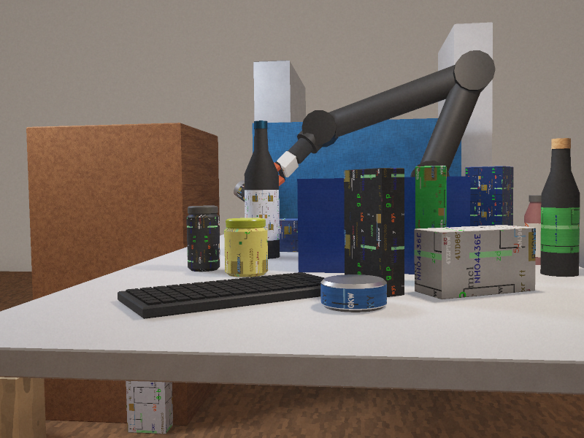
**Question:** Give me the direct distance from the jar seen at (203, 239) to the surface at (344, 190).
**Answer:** 12.5 in.

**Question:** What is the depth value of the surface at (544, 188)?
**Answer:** 38.2 in.

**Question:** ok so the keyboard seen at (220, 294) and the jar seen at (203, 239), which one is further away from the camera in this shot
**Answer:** The jar.

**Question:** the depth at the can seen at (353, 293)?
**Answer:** 27.4 in.

